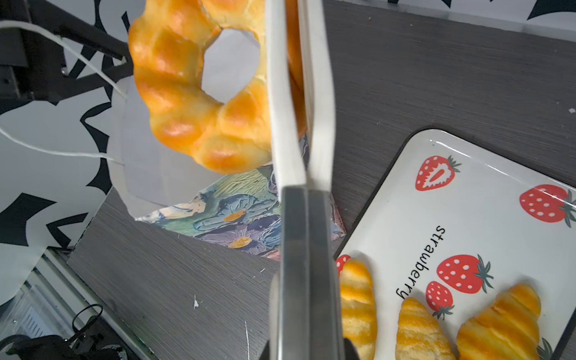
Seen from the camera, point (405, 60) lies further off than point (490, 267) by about 14 centimetres.
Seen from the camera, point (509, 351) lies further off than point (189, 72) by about 13 centimetres.
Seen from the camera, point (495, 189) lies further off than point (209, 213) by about 13 centimetres.
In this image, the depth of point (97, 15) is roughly 57 centimetres.
